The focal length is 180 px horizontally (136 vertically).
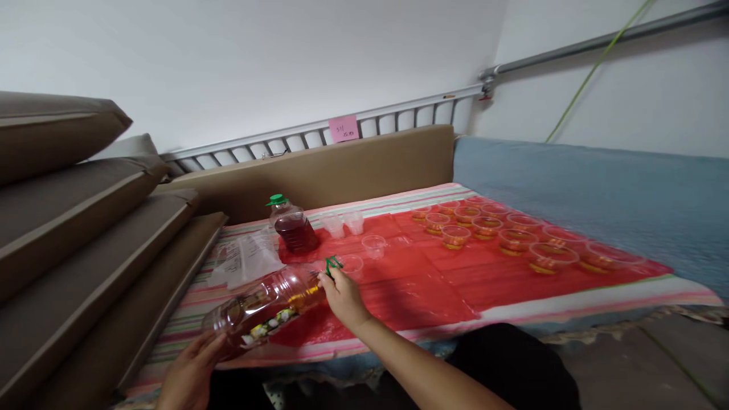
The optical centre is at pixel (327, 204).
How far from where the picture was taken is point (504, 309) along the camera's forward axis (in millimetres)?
356

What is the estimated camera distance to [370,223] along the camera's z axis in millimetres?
706

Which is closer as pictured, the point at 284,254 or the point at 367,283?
the point at 367,283

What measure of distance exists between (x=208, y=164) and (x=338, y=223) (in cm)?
88.6

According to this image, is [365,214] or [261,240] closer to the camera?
[261,240]

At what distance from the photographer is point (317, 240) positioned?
0.68 m

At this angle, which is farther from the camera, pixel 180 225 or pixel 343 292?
pixel 180 225

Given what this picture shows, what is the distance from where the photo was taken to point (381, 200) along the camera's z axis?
871 millimetres

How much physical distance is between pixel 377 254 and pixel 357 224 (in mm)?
152

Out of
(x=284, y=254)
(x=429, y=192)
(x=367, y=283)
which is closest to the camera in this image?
(x=367, y=283)

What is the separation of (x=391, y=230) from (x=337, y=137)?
67.3 centimetres

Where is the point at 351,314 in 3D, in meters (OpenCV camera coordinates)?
(0.036, 0.224, 0.273)

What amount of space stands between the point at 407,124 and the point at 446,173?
0.40 meters

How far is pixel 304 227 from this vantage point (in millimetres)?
609

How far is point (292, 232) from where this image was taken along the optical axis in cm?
61.3

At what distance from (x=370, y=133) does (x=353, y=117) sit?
0.471 ft

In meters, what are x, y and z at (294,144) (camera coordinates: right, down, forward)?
(-0.182, -0.420, 0.966)

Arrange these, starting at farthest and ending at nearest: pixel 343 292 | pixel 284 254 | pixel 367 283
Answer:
pixel 284 254
pixel 367 283
pixel 343 292

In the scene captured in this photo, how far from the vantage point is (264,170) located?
0.83 metres

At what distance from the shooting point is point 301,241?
642 millimetres

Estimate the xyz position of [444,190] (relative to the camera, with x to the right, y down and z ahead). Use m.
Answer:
(0.572, -0.081, 0.875)

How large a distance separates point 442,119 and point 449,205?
2.232ft

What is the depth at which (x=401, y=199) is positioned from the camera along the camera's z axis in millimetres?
860
